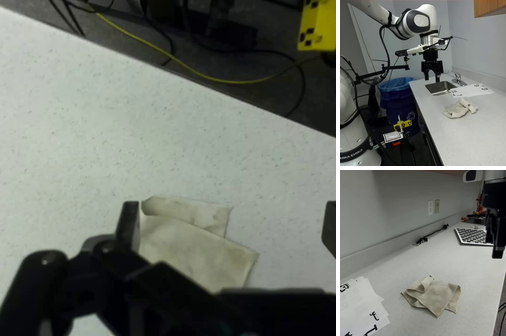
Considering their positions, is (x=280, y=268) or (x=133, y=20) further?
(x=133, y=20)

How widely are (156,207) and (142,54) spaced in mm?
995

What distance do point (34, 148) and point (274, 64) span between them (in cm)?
106.4

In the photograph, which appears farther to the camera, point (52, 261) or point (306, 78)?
point (306, 78)

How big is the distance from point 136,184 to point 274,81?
39.66 inches

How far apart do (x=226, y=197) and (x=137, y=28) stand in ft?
3.382

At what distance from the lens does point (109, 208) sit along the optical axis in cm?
41.2

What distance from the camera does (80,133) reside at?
1.304 ft

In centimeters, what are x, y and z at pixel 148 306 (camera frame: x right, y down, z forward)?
(-0.5, 3.7, 9.0)

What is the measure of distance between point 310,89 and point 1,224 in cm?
116.0

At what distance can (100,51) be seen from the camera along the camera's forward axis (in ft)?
1.258

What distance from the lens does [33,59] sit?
387mm

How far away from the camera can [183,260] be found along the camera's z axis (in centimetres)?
41.1

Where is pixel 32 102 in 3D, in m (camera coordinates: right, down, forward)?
(-0.157, -0.076, 0.394)

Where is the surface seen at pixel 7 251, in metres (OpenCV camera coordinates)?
(-0.202, 0.105, 0.428)

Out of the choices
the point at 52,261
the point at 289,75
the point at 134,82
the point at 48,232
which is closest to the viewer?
the point at 52,261

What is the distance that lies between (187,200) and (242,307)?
1.043ft

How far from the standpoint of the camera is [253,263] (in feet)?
1.353

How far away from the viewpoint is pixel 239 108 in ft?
1.271

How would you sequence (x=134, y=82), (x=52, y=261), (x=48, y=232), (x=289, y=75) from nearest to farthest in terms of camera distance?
(x=52, y=261) < (x=134, y=82) < (x=48, y=232) < (x=289, y=75)

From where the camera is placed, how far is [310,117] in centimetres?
126.8

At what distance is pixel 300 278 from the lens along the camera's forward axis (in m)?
0.416

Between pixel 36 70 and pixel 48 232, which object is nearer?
pixel 36 70
